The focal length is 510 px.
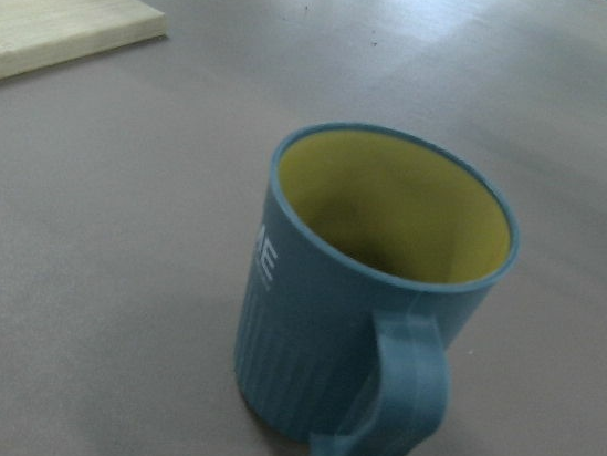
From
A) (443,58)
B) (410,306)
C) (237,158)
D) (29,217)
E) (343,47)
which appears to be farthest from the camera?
(443,58)

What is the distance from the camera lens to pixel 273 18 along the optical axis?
0.533 metres

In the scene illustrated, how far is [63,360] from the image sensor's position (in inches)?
7.77

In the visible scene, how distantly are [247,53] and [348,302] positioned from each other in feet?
1.190

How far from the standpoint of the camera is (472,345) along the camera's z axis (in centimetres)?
25.5

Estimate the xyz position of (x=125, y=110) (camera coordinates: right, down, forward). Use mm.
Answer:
(-117, -78, 340)

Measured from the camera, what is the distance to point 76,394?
0.618ft

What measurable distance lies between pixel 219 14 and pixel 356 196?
0.374 meters

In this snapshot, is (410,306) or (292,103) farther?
(292,103)

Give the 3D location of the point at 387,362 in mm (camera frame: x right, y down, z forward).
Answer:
(21, 34, 128)

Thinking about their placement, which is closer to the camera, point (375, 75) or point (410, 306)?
point (410, 306)

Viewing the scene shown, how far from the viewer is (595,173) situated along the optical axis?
0.437 m

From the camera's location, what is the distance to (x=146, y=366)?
20.4 centimetres

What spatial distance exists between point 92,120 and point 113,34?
0.353 feet

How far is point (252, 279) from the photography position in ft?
0.569

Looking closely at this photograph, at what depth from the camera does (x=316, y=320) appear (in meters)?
0.149

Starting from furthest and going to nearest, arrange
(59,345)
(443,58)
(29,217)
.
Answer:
1. (443,58)
2. (29,217)
3. (59,345)

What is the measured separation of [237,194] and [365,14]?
400 mm

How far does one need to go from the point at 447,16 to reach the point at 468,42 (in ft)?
0.285

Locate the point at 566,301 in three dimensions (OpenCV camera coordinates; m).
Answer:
(0.152, 0.043, 0.298)

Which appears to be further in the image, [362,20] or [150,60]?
[362,20]

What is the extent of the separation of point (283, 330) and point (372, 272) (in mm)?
42

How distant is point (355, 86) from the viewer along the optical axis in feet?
1.492
